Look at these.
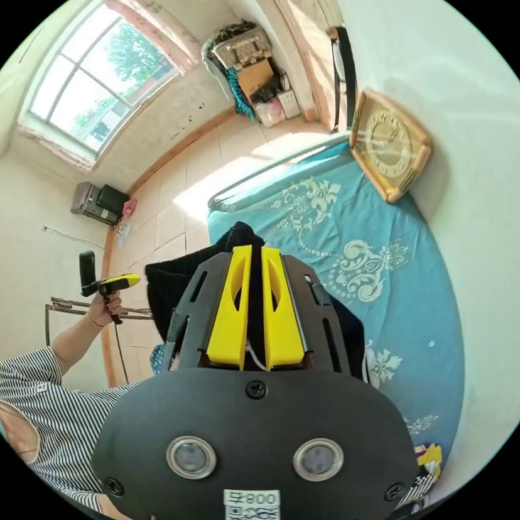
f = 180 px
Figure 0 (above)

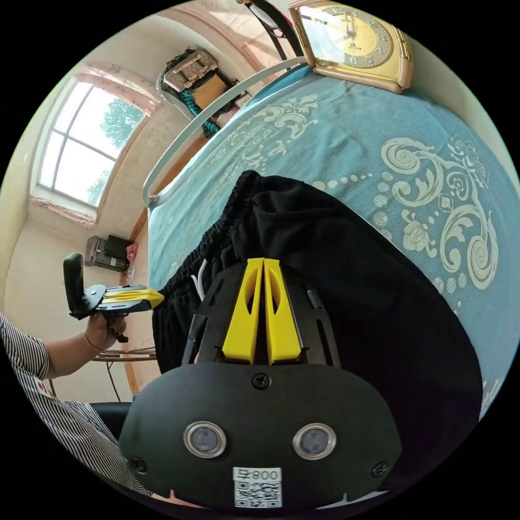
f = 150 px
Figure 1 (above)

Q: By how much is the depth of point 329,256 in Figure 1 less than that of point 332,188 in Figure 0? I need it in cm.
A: 66.4 cm
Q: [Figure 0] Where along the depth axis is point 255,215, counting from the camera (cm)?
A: 97.6 cm
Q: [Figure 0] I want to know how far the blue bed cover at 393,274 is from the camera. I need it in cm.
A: 63.4 cm
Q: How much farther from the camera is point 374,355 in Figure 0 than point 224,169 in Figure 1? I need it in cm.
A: 24.0 cm
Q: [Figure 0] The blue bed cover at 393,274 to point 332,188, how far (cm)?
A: 51.6 cm
